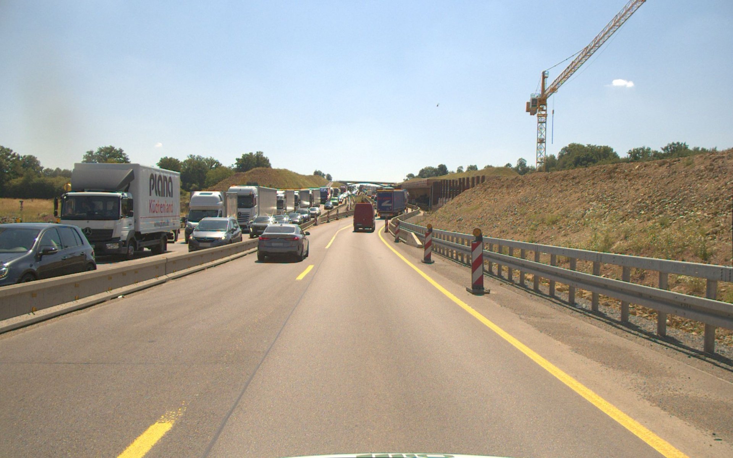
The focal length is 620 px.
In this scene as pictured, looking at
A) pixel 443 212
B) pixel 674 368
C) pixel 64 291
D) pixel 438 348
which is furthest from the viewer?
pixel 443 212

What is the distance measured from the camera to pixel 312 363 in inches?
275

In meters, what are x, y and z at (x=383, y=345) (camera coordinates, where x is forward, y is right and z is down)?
(8.08, 0.14, 1.50)

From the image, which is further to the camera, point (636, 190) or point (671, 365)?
point (636, 190)

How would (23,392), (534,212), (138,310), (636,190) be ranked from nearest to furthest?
(23,392)
(138,310)
(636,190)
(534,212)

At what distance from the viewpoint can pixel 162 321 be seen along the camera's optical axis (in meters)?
9.79

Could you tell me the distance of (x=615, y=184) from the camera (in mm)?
31925

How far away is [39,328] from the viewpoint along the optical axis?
29.6 feet

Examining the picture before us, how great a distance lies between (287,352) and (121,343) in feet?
7.39

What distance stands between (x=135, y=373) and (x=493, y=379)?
372 cm

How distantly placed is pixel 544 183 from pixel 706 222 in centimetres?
2523

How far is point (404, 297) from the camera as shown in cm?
1340

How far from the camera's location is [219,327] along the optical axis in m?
9.24

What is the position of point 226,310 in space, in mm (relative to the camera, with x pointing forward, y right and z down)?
(11150, -2643, 1464)

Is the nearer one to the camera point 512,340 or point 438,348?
point 438,348

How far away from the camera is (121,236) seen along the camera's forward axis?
22972 mm

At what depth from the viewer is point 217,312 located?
10.8 meters

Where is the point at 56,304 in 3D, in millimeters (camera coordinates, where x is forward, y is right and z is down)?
(10006, -5127, 1232)

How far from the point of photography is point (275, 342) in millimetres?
8203

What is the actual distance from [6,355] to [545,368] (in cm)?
629

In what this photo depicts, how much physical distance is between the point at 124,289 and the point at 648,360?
10.1 m

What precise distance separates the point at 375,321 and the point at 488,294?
5089 mm
